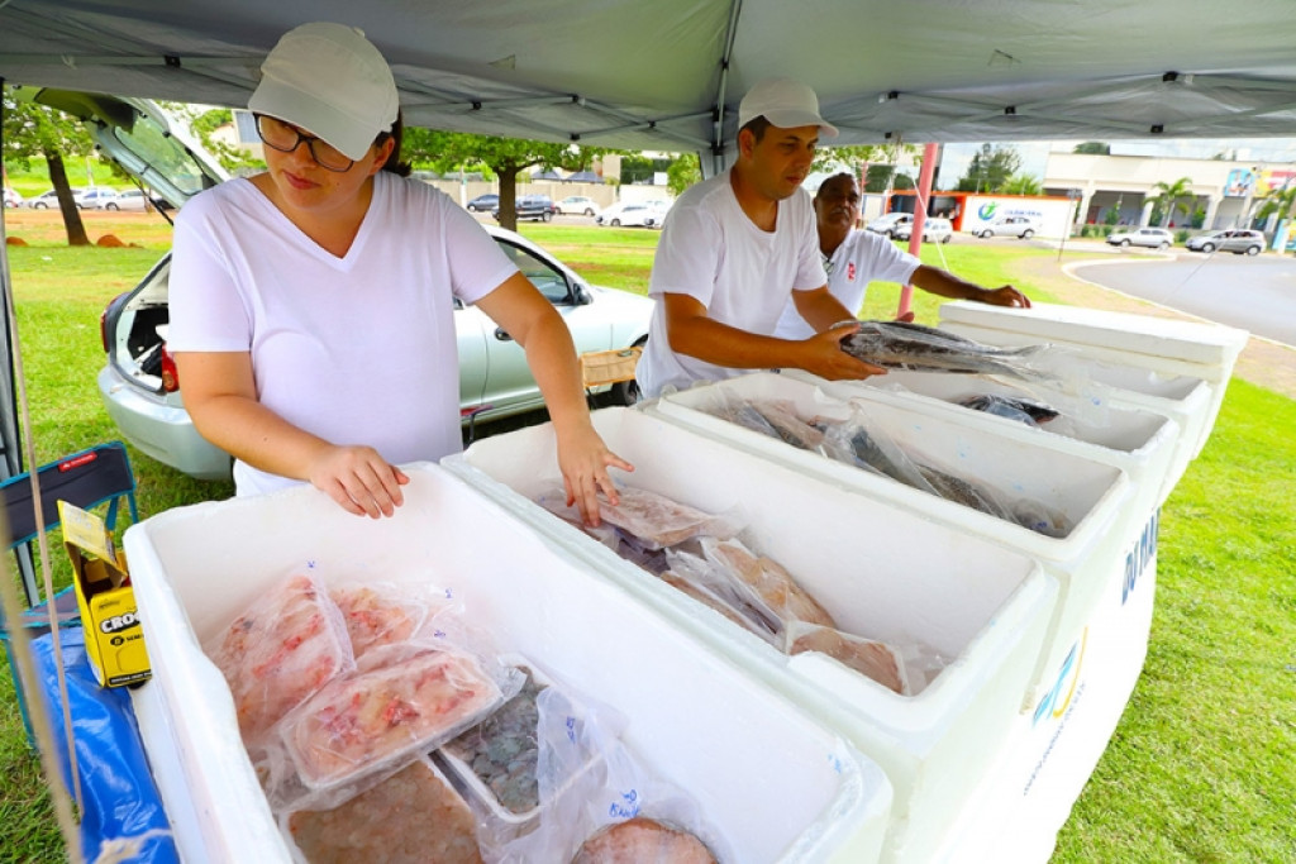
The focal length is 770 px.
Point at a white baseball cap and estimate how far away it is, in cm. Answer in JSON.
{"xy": [328, 86], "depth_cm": 92.4}
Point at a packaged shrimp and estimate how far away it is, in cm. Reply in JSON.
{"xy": [385, 717], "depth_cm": 74.1}
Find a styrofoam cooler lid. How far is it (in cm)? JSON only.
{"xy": [1108, 329], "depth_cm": 181.6}
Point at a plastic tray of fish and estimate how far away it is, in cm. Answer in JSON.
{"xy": [503, 759], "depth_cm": 74.3}
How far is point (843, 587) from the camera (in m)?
0.984
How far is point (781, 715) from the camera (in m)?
0.618
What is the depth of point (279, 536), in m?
0.897
